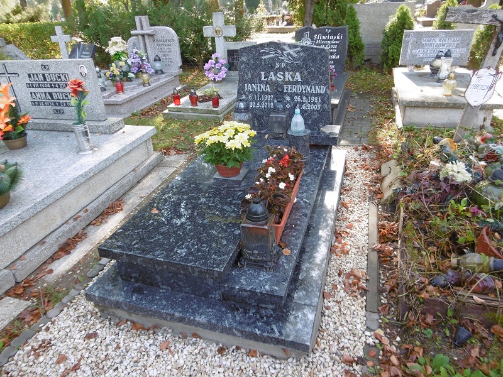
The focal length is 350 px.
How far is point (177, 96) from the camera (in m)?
4.36
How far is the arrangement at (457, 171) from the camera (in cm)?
234.7
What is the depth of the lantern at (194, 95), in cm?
434.4
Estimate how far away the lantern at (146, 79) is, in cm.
534.3
